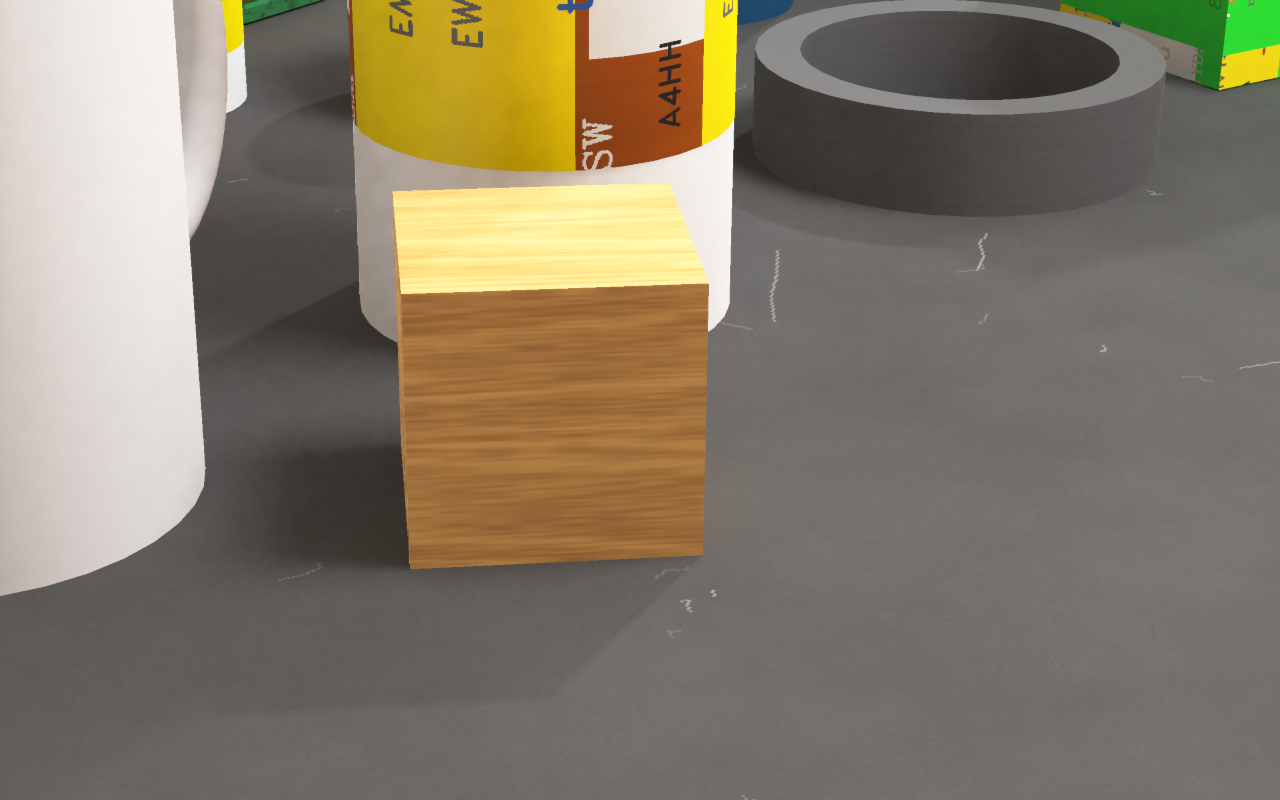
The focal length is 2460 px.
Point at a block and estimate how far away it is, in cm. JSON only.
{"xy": [550, 374], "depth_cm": 38.7}
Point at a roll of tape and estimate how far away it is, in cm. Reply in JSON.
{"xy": [957, 136], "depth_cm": 54.6}
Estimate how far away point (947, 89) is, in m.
0.631
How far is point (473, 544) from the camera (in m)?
0.397
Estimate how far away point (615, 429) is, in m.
0.392
